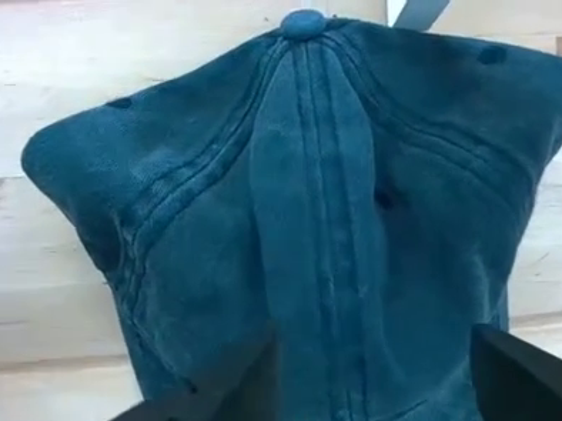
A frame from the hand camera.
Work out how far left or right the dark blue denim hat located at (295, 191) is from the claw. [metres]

0.025 to the left

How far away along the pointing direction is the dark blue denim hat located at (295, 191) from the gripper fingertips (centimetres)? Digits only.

6.0

